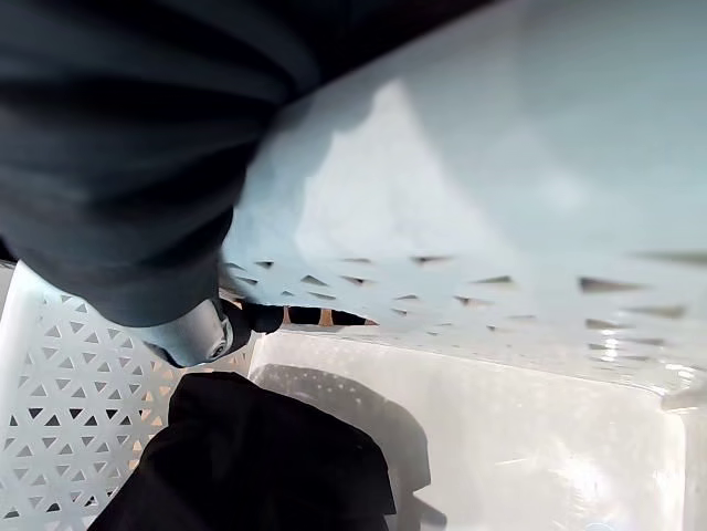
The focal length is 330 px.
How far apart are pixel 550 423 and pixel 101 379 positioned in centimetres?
26.2

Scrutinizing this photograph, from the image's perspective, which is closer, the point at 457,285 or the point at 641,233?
the point at 641,233

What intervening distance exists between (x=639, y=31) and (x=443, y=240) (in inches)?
1.28

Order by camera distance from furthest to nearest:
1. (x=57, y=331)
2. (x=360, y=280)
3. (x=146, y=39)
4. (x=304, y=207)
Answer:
(x=57, y=331) > (x=360, y=280) > (x=304, y=207) > (x=146, y=39)

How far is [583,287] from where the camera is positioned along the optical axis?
6.0 cm

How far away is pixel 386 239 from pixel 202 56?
3.7 centimetres

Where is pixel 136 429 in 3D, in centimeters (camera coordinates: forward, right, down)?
(21.9, -13.4, 9.9)

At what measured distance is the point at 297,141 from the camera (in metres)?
0.05

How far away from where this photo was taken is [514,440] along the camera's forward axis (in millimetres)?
199

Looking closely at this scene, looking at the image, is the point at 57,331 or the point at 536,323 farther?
the point at 57,331

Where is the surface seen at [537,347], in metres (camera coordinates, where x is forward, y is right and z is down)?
(0.115, 0.066, 0.024)

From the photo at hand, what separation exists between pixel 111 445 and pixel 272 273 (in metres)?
0.20

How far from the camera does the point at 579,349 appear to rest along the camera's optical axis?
3.99 inches

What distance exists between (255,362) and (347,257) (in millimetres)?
270

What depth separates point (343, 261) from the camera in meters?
0.07

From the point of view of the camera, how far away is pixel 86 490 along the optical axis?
0.647 ft

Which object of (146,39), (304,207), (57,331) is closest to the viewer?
(146,39)

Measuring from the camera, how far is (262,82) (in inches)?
1.85

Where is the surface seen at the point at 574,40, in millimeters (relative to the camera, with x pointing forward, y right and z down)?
(35, 24, -25)

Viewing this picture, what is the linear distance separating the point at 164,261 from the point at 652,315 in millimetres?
91

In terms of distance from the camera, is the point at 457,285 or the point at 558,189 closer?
the point at 558,189

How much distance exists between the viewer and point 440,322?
0.11m

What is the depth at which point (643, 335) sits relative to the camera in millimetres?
75
